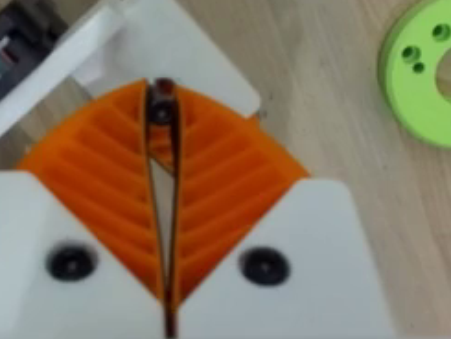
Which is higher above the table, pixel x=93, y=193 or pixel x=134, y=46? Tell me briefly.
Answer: It's pixel x=93, y=193.
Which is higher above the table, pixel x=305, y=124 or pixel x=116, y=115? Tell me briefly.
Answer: Pixel x=116, y=115 is higher.
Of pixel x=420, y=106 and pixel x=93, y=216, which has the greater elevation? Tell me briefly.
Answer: It's pixel x=93, y=216.
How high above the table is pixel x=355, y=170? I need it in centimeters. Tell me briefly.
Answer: It's 0.0 centimeters up.
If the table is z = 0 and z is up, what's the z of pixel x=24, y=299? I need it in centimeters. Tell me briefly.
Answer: Its height is 30.0 centimeters.
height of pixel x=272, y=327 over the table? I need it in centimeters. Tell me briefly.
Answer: It's 30.4 centimeters up.
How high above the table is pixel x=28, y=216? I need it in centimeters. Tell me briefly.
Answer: It's 28.5 centimeters up.
